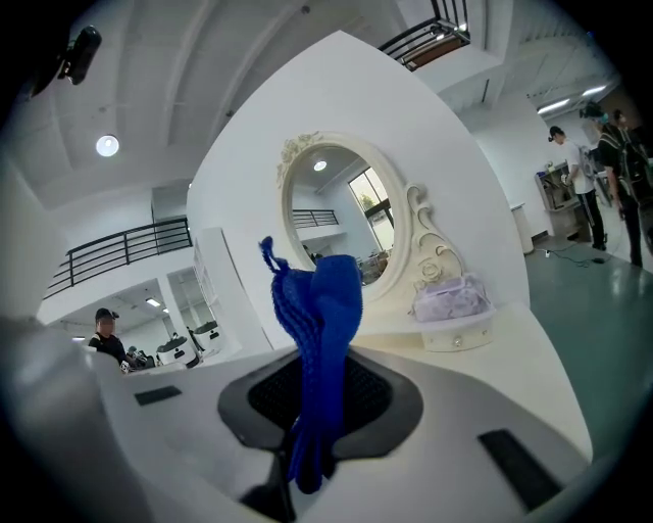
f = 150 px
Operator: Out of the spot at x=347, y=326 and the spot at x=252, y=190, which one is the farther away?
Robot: It would be the spot at x=252, y=190.
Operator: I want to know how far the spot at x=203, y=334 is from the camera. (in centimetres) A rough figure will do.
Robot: About 186 cm from the camera.
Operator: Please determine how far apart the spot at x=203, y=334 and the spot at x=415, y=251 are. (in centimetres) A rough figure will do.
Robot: About 279 cm.
